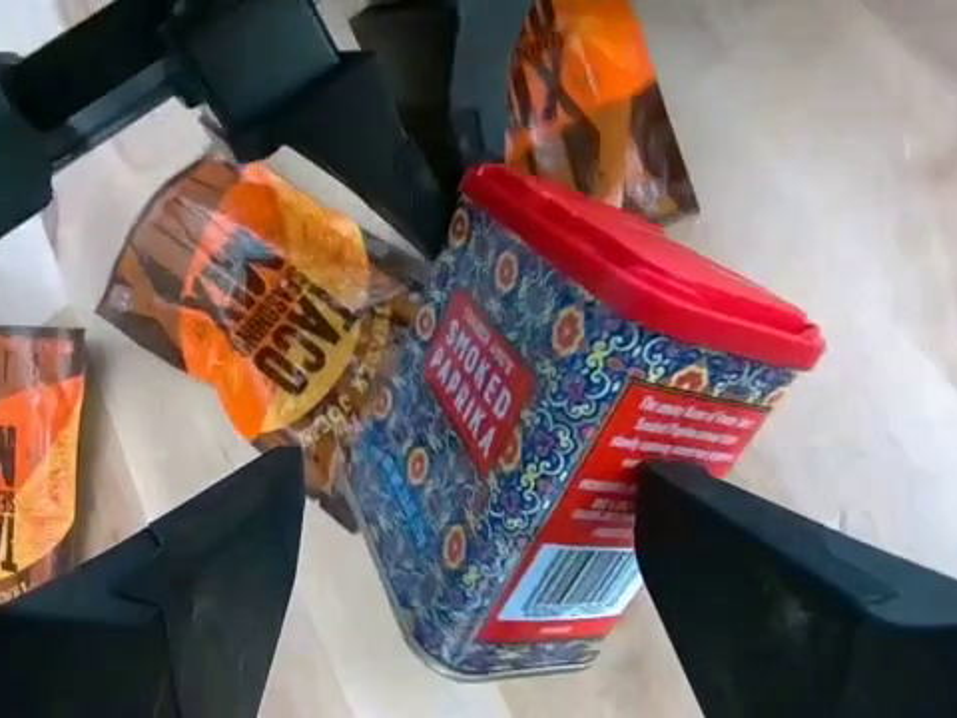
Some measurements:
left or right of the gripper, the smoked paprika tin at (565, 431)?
Right.
